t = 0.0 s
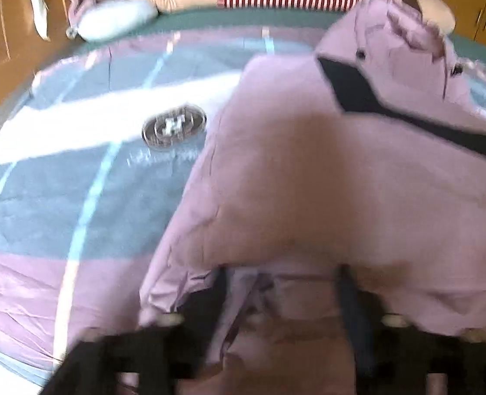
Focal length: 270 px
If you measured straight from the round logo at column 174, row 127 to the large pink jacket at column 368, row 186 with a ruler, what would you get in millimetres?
They're about 228 mm apart.
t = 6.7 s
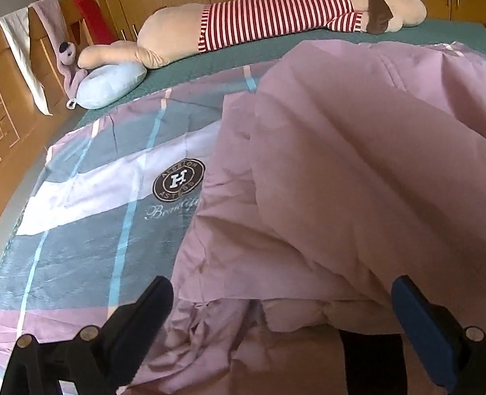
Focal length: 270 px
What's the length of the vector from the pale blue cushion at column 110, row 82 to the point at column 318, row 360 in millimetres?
Approximately 815 mm.
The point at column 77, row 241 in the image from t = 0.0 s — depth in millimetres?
I'd estimate 208 mm.
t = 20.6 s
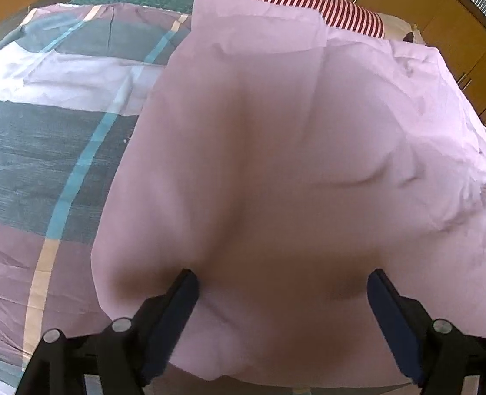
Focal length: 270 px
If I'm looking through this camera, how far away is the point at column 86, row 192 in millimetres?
About 198 mm.
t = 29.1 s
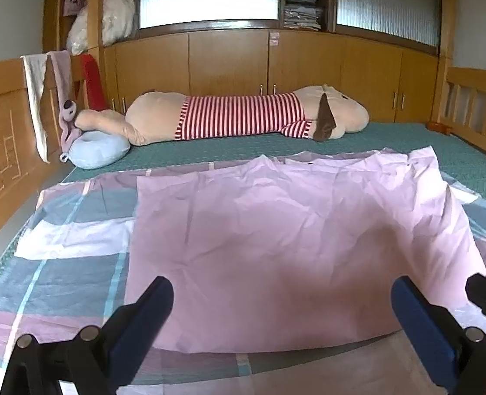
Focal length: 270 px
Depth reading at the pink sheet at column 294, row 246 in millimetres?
314 mm.
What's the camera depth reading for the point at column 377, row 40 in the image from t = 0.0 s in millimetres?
I'd estimate 296 mm.
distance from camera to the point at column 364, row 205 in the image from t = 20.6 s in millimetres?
Close to 138 mm.
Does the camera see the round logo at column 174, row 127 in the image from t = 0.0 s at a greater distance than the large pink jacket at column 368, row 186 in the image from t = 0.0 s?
Yep.
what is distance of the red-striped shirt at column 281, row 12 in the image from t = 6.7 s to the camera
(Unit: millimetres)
Estimated at 721 mm.
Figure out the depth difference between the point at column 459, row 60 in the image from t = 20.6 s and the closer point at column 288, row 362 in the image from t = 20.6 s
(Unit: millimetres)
734 mm more distance.
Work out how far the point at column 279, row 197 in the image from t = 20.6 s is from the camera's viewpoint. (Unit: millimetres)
I'd estimate 136 mm.
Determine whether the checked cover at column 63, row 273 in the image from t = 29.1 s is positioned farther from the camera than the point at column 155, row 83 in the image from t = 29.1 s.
Nope.
